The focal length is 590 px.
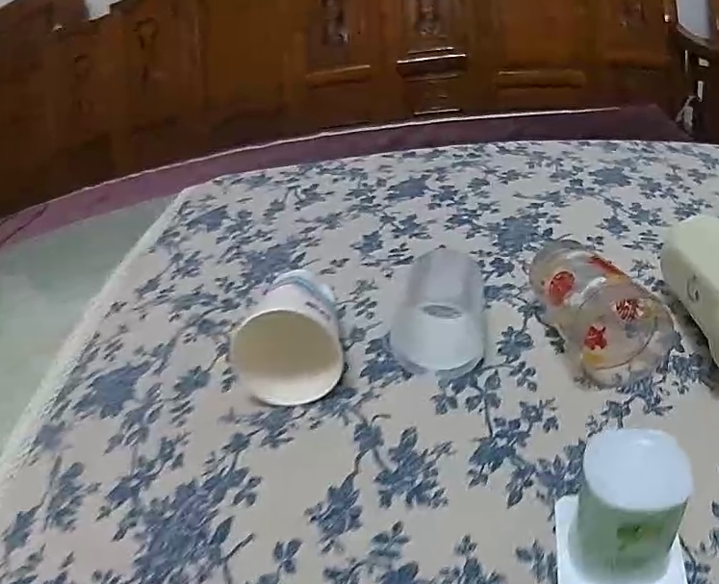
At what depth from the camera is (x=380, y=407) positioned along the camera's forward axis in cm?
36.4

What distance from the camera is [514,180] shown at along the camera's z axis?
2.151ft

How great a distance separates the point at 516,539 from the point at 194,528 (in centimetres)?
17.9

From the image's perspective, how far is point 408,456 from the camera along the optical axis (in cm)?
32.5

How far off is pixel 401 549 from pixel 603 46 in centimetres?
135.8

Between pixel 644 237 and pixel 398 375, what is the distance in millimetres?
286

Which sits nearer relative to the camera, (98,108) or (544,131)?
(544,131)

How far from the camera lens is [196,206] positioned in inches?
29.95

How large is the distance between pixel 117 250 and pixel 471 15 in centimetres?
100.9

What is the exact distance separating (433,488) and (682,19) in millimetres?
1481

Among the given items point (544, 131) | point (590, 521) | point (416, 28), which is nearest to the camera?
point (590, 521)

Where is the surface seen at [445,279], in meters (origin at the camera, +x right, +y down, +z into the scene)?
(0.056, -0.009, 0.389)

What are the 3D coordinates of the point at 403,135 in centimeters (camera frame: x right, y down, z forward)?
(8.5, -34.7, 127.1)

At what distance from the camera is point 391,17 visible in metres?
1.336

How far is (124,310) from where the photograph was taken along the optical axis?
1.833ft

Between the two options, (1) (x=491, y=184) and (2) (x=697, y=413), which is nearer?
(2) (x=697, y=413)

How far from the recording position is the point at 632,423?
1.027ft

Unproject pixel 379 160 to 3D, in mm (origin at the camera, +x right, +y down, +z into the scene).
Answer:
(22, -177, 781)

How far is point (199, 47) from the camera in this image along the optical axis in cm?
141.9

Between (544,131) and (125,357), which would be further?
(544,131)

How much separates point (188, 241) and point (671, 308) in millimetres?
505

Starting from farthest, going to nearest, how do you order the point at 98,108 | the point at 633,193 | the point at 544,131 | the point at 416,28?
the point at 98,108, the point at 416,28, the point at 544,131, the point at 633,193

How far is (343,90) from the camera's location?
55.27 inches
